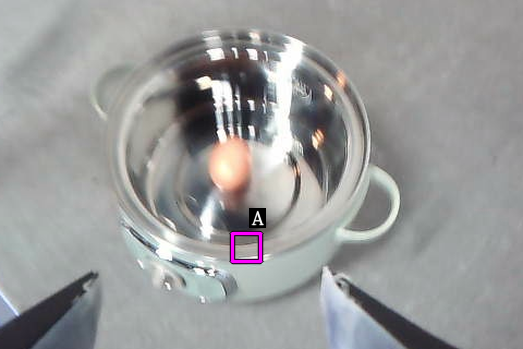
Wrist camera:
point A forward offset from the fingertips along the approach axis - 0.233 metres
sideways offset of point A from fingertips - Right 0.021 metres
